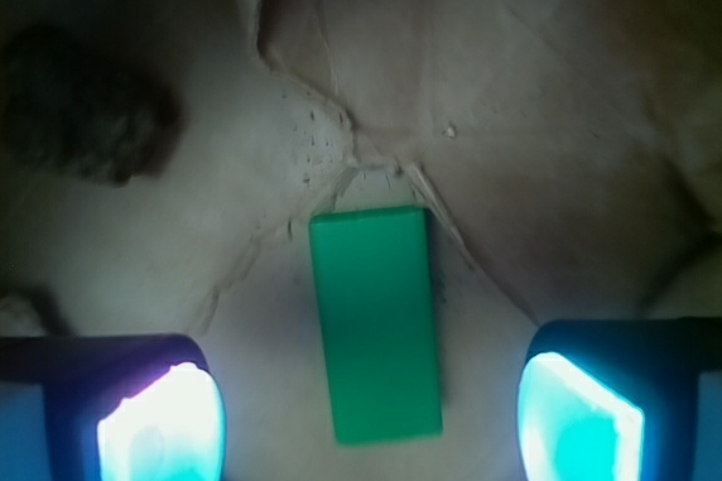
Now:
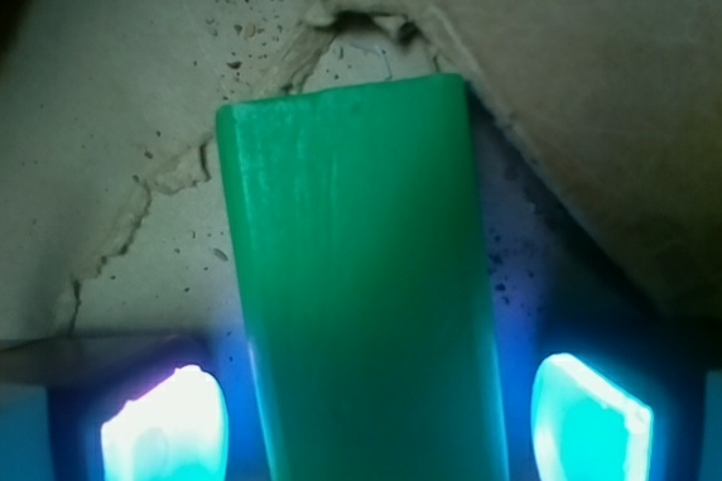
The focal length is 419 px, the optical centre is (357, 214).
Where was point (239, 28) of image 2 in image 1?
[308, 160]
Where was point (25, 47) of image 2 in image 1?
[180, 161]
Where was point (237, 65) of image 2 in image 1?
[308, 180]
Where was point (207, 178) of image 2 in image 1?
[291, 241]
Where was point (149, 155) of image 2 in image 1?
[258, 227]
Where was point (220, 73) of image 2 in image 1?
[298, 185]
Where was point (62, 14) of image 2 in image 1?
[204, 144]
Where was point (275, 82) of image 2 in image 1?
[329, 193]
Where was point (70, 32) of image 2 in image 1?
[210, 155]
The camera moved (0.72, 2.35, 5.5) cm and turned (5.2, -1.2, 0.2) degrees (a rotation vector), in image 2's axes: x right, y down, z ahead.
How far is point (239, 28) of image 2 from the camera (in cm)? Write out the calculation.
In image 1: (308, 160)
Lens distortion: small
Corrected for the turn = (308, 160) rotated by (-5.2, 1.2, -0.2) degrees = (317, 199)
Parallax in y = 199 - 28 = 171 px
Pixels from centre = 199 - 214 = -15 px
Depth = (focal length * move down - pixels from centre * move ahead) / parallax = (419 * 2.35 - (-15) * 5.5) / 171 = (984.65 - (-82.5)) / 171 = 1067.15 / 171 = 6.2 cm
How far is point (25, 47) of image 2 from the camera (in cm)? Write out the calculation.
In image 1: (180, 161)
Lens distortion: too large to triangulate
Depth: about 6.4 cm
